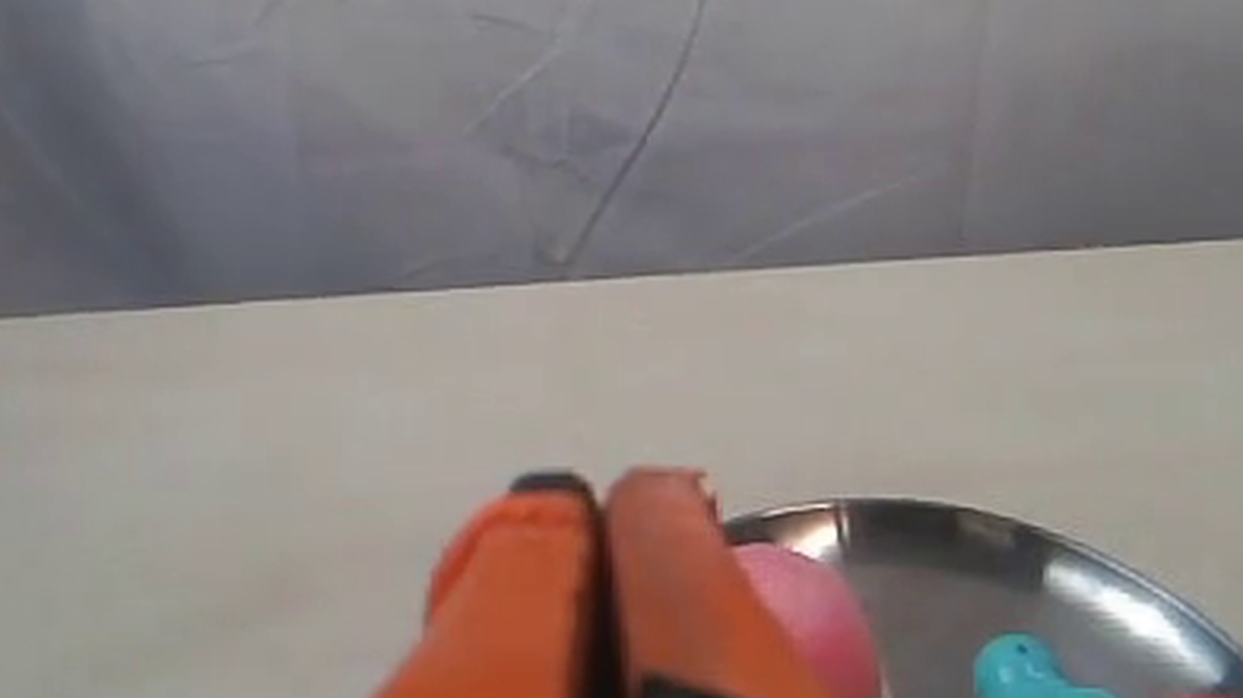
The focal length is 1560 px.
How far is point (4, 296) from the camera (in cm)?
96.9
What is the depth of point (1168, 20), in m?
0.915
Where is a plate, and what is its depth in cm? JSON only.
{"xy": [952, 579], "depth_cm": 60.1}
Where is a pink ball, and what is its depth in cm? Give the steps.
Position in the image: (810, 601)
Opposite edges: (774, 548), (881, 697)
Apparent span = √((881 − 774)² + (697 − 548)²) = 183 px
Physical span ≈ 5.8 cm
Distance = focal length × physical span ÷ apparent span = 1560 × 5.8 ÷ 183 = 49.4 cm
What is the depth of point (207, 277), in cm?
95.1
